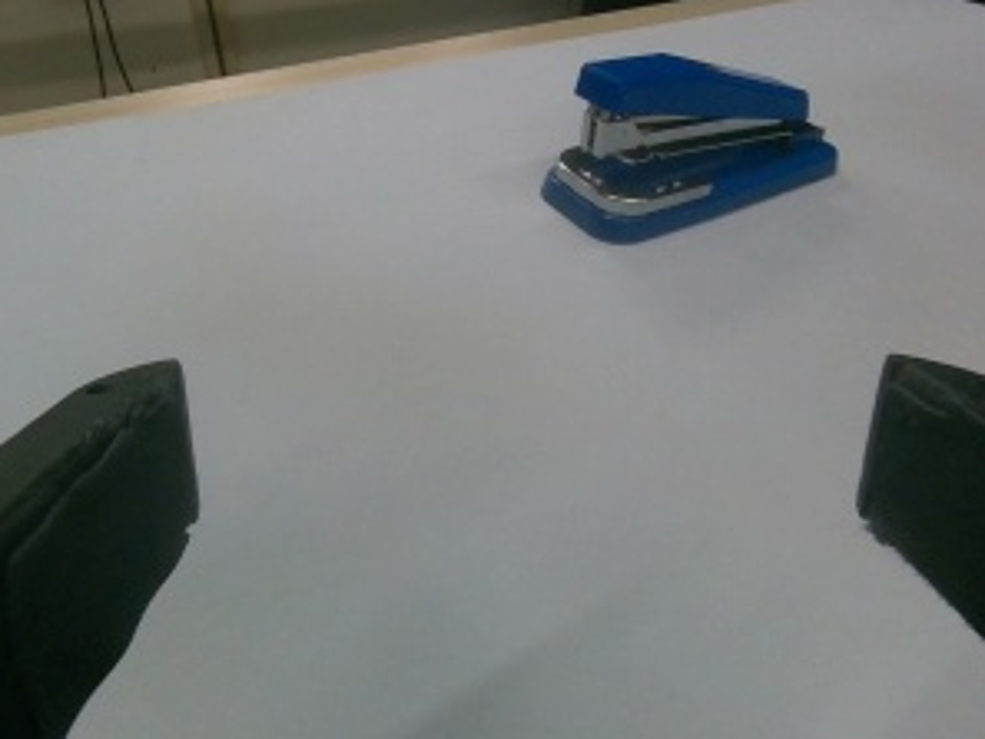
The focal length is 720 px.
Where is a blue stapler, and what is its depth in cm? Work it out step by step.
Location: (701, 140)
Edges: (548, 174), (800, 90)
Apparent size = √((800 - 548)² + (174 - 90)²) = 266 px
Real size ≈ 11.3 cm
Distance from the camera = focal length × real size / apparent size = 720 × 11.3 / 266 = 30.6 cm
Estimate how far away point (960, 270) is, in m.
0.267
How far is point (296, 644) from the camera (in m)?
0.155
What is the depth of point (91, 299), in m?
0.252
